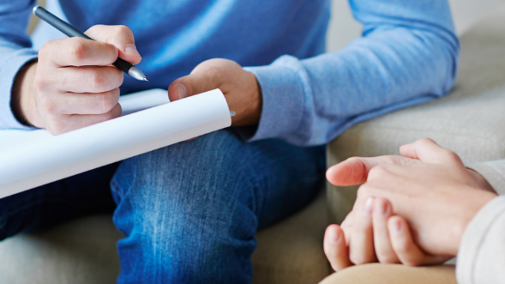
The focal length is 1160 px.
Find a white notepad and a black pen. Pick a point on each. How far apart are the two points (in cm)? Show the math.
White notepad: at (73, 148), depth ≈ 97.1 cm
Black pen: at (77, 33), depth ≈ 110.9 cm
Offset across the image ≈ 11.9 cm
Depth offset = 110.9 - 97.1 = 13.8 cm
Total distance = √(offset across the image² + depth offset²) = √(11.9² + 13.8²) = 18.2 cm
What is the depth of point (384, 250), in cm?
89.5
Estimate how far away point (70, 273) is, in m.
1.315
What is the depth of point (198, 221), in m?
1.132
